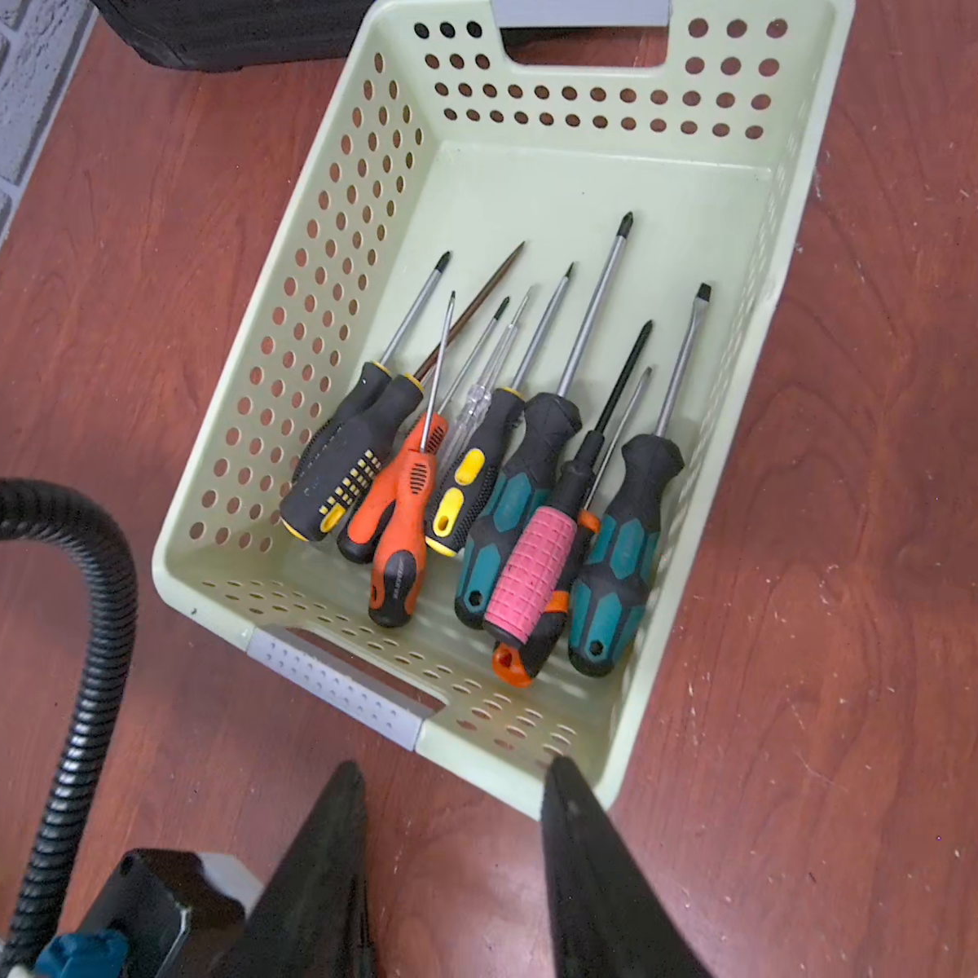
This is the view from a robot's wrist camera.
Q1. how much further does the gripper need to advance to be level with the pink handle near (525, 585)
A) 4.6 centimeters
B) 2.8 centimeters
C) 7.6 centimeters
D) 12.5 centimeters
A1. D) 12.5 centimeters

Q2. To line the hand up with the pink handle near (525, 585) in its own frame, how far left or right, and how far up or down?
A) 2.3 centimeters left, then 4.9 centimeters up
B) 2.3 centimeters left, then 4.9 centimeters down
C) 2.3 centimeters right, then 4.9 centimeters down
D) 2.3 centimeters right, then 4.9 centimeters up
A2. C) 2.3 centimeters right, then 4.9 centimeters down

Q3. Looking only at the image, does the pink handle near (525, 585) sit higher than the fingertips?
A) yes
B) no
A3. A) yes

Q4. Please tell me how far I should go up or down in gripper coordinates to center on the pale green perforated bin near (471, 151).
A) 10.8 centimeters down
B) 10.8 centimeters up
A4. B) 10.8 centimeters up

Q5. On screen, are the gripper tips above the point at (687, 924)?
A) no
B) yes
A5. B) yes

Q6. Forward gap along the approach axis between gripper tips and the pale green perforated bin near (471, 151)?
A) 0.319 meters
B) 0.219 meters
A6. A) 0.319 meters

